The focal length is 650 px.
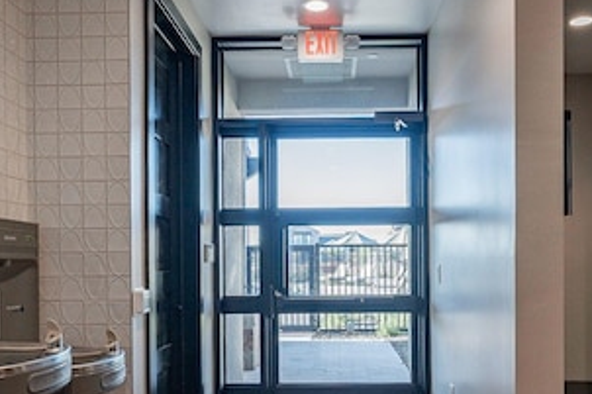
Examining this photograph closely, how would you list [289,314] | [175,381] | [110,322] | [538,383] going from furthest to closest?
[289,314] → [175,381] → [110,322] → [538,383]

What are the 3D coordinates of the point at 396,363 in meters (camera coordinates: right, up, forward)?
(0.72, -1.18, 4.48)

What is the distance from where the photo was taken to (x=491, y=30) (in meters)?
2.65

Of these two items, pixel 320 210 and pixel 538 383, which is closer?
pixel 538 383

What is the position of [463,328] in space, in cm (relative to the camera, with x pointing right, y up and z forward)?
(85, -67, 319)

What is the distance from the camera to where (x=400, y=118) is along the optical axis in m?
4.48

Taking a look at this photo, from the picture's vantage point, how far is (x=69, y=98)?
2.80 m

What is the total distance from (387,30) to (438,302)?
1855 millimetres

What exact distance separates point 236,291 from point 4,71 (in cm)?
238

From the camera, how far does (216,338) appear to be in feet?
14.5

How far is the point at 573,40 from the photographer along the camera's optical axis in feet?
15.2

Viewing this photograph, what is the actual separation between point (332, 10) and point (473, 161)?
1.57 m

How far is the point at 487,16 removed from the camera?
2.72 meters

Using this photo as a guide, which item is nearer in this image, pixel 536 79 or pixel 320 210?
pixel 536 79

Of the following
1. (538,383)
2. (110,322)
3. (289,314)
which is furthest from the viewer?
(289,314)

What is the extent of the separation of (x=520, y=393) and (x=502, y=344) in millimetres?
244

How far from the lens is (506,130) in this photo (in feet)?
7.80

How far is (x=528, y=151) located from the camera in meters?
2.25

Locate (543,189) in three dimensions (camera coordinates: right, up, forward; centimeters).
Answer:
(87, 3, 223)

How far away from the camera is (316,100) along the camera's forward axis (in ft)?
16.1

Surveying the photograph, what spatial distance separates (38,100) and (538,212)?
2060 millimetres

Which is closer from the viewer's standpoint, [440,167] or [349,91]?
[440,167]

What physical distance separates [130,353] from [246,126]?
88.9 inches
